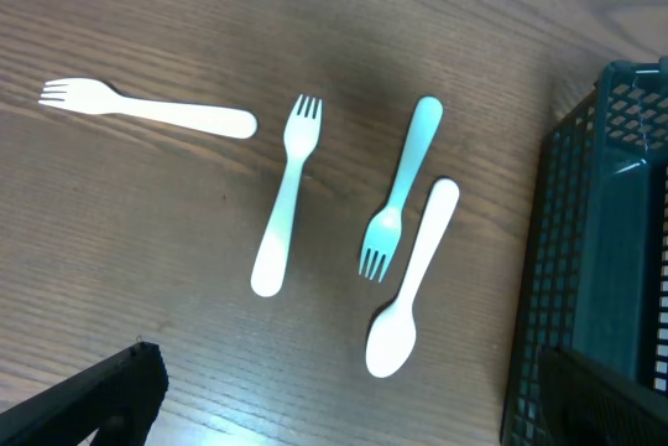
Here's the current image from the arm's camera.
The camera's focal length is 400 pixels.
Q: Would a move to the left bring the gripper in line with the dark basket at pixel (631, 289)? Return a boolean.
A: false
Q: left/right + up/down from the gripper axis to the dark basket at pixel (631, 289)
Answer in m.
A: right: 0.234 meters, then down: 0.120 meters
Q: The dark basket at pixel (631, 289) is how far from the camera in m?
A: 0.326 meters
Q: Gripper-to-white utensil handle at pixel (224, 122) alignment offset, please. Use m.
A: left: 0.094 meters, then up: 0.006 meters
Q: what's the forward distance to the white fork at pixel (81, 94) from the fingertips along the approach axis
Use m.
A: 0.238 meters
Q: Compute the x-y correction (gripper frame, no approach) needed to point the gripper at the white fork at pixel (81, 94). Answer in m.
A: left: 0.199 meters, then up: 0.028 meters
